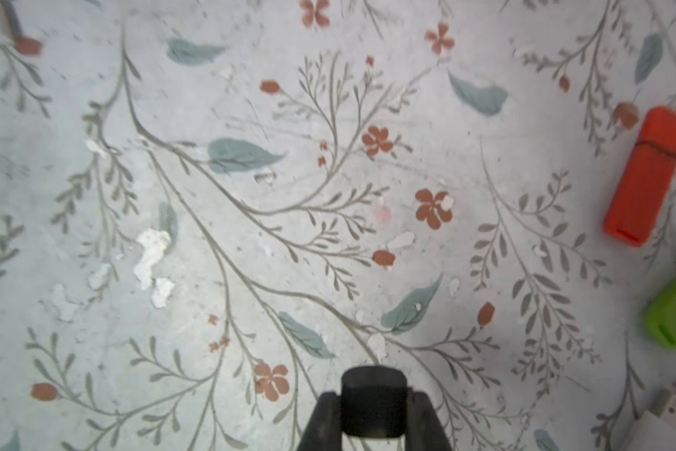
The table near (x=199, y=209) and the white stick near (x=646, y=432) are 20.7 cm apart.
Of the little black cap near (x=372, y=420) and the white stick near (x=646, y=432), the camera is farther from the white stick.
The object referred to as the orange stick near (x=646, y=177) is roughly 5.6 cm long.
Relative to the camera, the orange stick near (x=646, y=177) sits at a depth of 14.9 cm.
